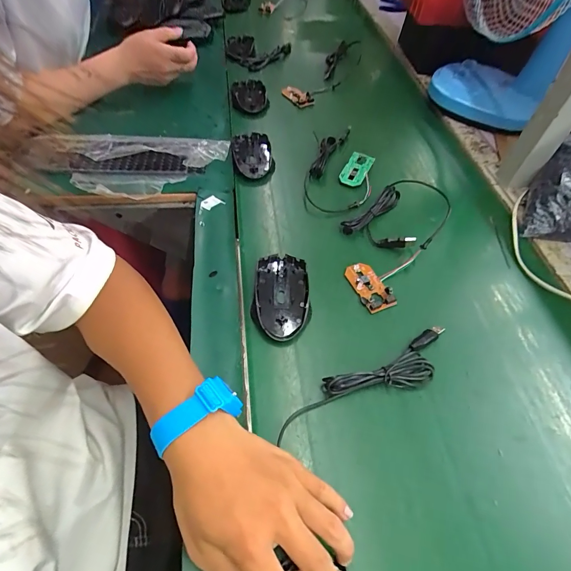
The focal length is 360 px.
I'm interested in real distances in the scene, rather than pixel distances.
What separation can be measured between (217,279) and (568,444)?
15.27 inches

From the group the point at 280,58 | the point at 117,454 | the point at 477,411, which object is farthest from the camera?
the point at 280,58

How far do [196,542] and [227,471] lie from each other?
0.046 metres

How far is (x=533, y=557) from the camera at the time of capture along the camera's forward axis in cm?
28.1

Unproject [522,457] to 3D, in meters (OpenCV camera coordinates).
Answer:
(0.216, 0.157, 0.328)

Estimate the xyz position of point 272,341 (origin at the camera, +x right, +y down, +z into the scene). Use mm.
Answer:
(-14, 59, 377)

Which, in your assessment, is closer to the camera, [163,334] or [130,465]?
[163,334]

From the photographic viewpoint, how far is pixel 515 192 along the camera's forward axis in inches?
22.17

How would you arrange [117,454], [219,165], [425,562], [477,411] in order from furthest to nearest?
[219,165] → [117,454] → [477,411] → [425,562]

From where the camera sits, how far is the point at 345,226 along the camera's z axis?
1.582ft

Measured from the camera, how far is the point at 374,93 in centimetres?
86.8

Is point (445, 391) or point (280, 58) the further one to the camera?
point (280, 58)

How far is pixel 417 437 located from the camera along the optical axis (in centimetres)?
32.8

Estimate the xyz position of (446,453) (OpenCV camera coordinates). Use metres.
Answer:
(0.145, 0.152, 0.323)

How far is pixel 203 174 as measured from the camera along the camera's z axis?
52.9 cm

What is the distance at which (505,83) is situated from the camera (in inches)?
29.58

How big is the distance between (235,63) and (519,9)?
1.649 ft

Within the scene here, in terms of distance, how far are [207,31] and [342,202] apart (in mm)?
552

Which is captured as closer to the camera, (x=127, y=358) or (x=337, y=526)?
(x=337, y=526)

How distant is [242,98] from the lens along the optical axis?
699 millimetres

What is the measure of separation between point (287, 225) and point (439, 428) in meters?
0.320

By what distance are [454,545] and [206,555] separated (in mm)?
196

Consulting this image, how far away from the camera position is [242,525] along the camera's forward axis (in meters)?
0.221
